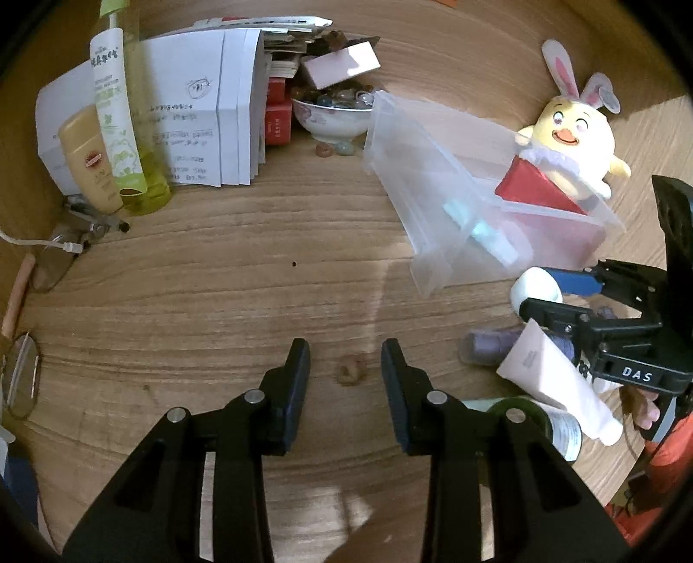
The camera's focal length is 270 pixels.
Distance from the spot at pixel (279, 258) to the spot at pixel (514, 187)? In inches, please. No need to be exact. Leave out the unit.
10
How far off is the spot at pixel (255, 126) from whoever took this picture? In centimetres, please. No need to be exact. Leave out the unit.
18
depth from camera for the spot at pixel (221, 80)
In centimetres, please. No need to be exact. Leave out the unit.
13
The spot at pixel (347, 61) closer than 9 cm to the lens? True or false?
False.
